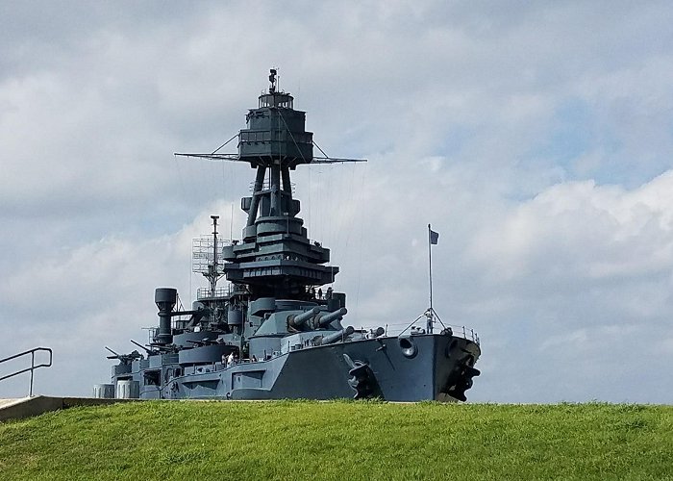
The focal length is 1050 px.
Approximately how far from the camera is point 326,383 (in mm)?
34688

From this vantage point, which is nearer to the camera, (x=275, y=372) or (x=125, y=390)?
(x=275, y=372)

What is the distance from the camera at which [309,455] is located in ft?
57.4

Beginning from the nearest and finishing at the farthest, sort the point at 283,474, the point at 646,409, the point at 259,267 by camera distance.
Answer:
the point at 283,474 < the point at 646,409 < the point at 259,267

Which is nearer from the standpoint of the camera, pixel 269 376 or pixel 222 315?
pixel 269 376

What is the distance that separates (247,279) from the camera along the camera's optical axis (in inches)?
1768

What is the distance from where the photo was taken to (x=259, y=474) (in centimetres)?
1683

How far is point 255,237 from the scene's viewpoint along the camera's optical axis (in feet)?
151

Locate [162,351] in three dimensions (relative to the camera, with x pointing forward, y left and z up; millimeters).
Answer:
(49031, 8114, -5192)

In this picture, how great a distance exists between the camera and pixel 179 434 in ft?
65.7

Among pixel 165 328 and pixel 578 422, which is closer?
pixel 578 422

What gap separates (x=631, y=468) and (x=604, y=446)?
130 cm

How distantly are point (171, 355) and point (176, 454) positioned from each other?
27.8m

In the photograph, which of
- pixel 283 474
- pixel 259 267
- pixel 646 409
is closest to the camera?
pixel 283 474

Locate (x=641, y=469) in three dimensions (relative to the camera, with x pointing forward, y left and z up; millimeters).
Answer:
(15281, -4448, -3342)

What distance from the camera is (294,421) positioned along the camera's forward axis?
20.1 meters

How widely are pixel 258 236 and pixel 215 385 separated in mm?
8013

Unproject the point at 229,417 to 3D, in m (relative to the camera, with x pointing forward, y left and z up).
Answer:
(21.38, 2.19, -3.60)

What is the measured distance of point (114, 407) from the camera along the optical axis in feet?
75.5

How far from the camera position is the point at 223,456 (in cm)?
1808

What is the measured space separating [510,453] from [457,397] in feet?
62.3

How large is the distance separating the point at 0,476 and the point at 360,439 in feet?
20.4

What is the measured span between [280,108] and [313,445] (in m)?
31.3
